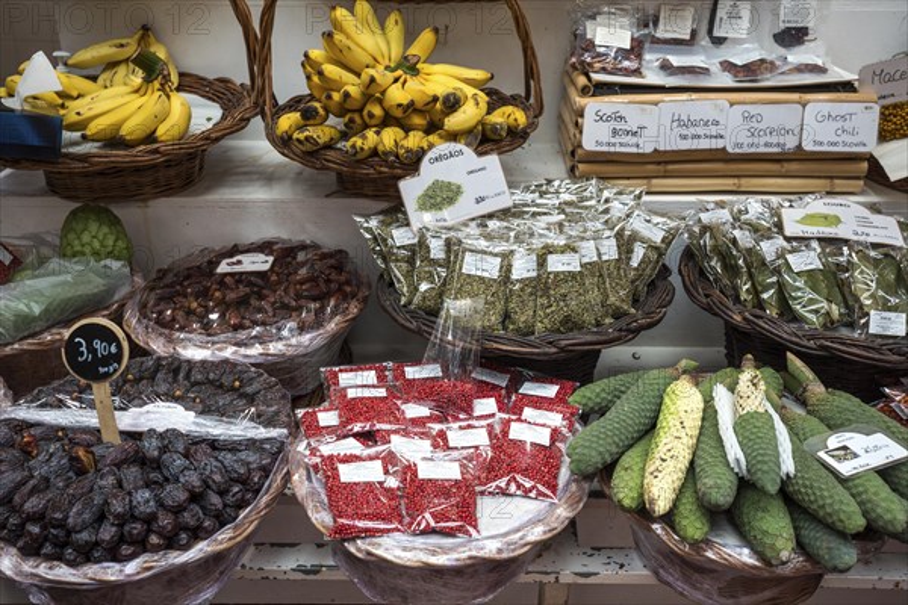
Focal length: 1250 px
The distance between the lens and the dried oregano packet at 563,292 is 1.87 meters.
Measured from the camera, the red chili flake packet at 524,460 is 1.76 meters away.
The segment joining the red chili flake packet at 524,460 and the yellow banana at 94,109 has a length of 0.93 meters.
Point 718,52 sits 2.28 meters from the camera.
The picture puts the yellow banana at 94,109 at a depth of 2.06 meters.
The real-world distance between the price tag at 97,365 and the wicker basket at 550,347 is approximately 0.63 meters.
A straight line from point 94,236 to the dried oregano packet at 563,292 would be 0.81 meters long.
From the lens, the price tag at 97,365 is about 1.67 meters away.
